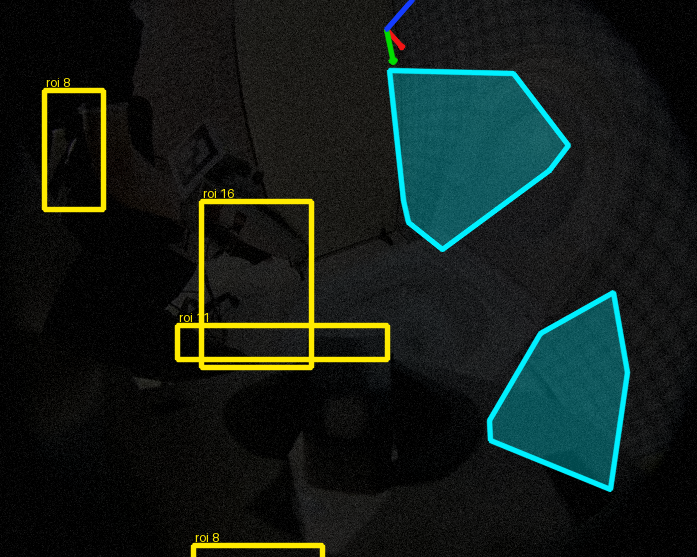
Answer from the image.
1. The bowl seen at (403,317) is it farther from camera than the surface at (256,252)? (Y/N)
Y
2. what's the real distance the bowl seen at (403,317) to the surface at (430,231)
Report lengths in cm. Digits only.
27.5
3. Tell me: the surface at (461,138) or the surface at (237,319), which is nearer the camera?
surface at (461,138)
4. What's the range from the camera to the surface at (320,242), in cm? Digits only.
111.4
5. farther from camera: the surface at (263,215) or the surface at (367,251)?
surface at (367,251)
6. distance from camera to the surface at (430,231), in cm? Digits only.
45.5
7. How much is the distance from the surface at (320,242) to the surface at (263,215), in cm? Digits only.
97.3
